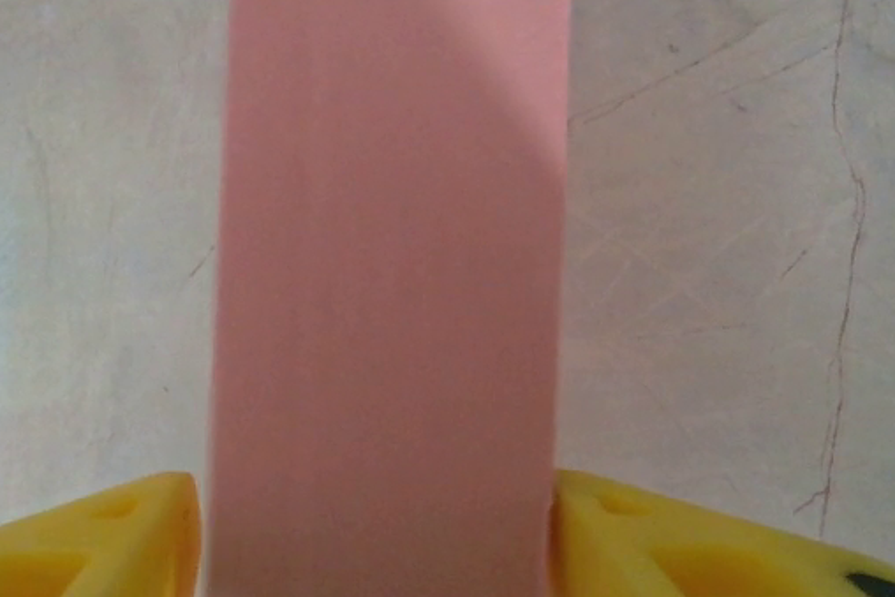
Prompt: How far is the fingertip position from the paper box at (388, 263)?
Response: 35mm

